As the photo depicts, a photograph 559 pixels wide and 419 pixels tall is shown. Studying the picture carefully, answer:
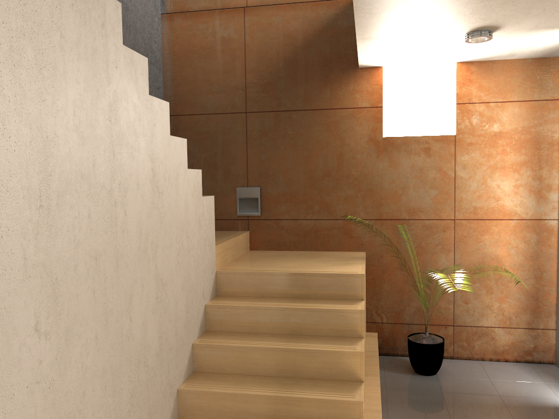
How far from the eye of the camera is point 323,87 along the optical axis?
13.9 feet

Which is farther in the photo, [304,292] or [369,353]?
[369,353]

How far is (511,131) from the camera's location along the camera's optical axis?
3.98m

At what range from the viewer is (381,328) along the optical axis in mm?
4276

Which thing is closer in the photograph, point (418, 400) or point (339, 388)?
point (339, 388)

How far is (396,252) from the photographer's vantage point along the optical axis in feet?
13.8

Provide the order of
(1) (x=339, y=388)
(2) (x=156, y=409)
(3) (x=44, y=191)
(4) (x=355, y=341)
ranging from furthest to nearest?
(4) (x=355, y=341) → (1) (x=339, y=388) → (2) (x=156, y=409) → (3) (x=44, y=191)

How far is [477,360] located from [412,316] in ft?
2.13

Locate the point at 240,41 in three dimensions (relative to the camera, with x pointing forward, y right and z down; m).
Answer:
(4.34, -0.35, -1.51)

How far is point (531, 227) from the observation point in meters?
4.00

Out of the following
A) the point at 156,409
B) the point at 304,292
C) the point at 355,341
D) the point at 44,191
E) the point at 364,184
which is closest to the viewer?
the point at 44,191

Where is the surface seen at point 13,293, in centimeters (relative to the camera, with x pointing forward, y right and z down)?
(150, -82, 26)

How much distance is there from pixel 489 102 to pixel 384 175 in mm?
1039

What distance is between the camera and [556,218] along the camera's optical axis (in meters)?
3.96

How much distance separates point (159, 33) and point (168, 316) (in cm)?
287

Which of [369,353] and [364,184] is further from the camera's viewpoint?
[364,184]

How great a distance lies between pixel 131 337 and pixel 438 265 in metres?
2.81

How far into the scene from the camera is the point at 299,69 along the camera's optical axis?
14.0 feet

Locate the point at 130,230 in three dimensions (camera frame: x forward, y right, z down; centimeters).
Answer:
(223, -69, 10)

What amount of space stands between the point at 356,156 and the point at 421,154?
0.54 metres

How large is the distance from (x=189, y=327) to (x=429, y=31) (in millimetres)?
2438

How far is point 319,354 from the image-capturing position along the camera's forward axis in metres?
2.86

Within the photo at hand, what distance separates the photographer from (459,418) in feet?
10.4
